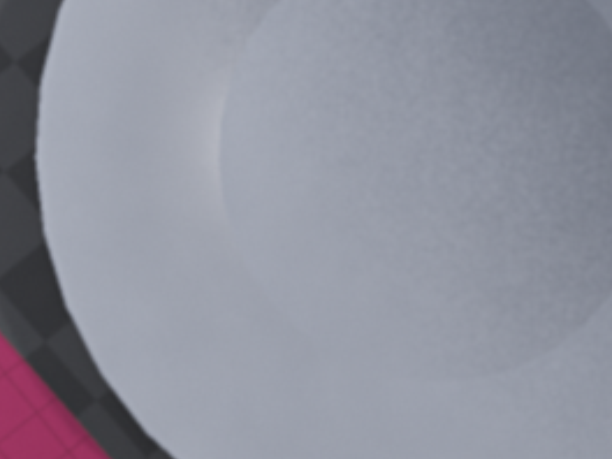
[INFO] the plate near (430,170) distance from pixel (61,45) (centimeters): 12
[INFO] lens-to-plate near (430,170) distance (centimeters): 36
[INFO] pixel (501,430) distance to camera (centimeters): 36
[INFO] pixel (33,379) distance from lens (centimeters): 35
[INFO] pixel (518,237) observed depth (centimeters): 37
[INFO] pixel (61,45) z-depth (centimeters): 33
